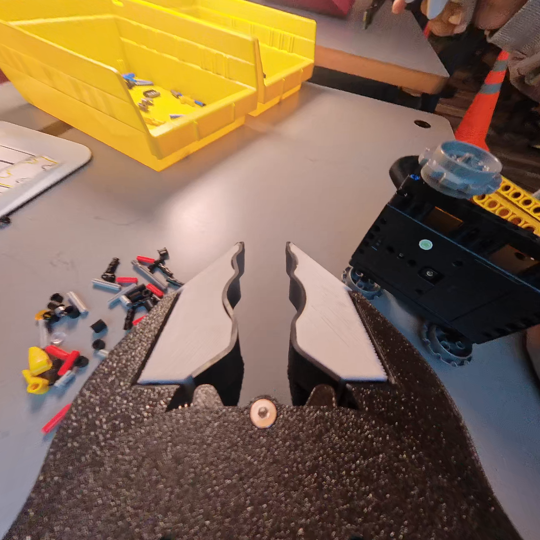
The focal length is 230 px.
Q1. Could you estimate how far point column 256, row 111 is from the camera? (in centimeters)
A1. Point column 256, row 111 sits about 39.7 cm away.

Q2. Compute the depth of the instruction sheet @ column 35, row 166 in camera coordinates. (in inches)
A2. Around 10.0 in.

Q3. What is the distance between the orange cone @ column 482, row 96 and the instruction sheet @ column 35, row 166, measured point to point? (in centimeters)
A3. roughly 260.3 cm

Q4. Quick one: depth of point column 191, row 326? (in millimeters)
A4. About 79 mm from the camera.

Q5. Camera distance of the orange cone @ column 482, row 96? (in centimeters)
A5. Roughly 168.0 cm from the viewpoint.

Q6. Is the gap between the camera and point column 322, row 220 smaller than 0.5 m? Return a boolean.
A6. true

